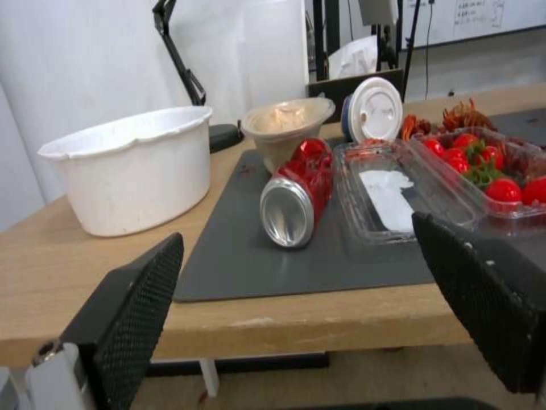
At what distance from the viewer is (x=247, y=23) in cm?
69.8

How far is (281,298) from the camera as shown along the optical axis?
0.740 feet

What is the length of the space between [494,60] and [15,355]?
10.983 feet

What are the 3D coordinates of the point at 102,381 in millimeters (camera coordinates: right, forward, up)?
(-41, 68, -32)

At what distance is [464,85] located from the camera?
8.389 feet

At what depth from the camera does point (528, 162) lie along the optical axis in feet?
0.971

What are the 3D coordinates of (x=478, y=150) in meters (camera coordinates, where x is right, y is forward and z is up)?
(0.239, 0.320, 0.051)

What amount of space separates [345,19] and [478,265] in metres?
2.508

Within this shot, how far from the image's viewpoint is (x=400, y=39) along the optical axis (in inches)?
86.48

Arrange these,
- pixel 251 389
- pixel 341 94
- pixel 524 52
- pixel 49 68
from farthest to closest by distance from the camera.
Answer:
pixel 524 52 → pixel 251 389 → pixel 49 68 → pixel 341 94

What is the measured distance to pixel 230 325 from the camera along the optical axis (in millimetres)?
212

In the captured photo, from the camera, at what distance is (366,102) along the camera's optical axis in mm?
435

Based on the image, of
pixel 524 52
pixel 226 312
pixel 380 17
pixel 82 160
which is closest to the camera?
pixel 226 312

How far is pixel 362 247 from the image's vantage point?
24.1cm

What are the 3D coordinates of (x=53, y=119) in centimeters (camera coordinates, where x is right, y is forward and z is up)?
(-67.0, 85.8, 20.9)

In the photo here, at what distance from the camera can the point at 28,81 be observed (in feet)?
2.709

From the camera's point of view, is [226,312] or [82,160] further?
[82,160]

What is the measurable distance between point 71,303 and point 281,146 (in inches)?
10.52

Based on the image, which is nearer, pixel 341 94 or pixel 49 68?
pixel 341 94

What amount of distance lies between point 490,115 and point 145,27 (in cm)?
83.6

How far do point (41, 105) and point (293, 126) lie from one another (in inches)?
32.12

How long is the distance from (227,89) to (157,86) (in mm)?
206

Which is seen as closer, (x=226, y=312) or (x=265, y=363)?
(x=226, y=312)
